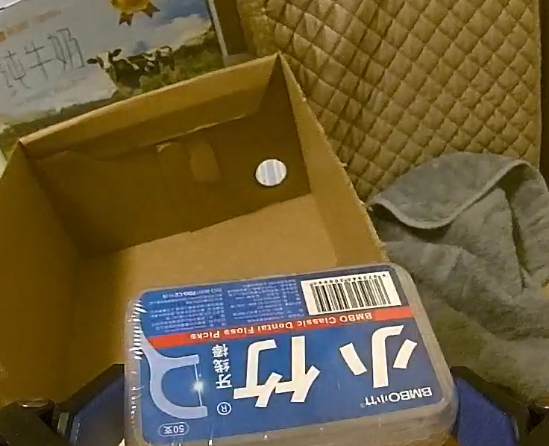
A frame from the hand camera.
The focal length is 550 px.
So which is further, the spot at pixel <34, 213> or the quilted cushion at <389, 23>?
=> The quilted cushion at <389, 23>
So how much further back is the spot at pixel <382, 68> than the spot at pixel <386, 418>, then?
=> 597 mm
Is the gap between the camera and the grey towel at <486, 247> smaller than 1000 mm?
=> Yes
